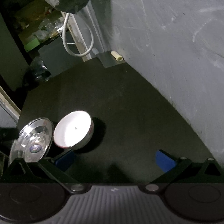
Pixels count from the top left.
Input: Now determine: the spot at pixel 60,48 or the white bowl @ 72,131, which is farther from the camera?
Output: the spot at pixel 60,48
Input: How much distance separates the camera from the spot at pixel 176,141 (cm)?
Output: 19.3 centimeters
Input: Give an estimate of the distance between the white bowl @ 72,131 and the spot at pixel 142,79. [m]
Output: 0.225 meters
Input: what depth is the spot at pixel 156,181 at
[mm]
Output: 61 millimeters
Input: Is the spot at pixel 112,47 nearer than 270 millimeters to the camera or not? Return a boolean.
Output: false
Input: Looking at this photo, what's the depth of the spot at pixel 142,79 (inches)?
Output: 13.3 inches
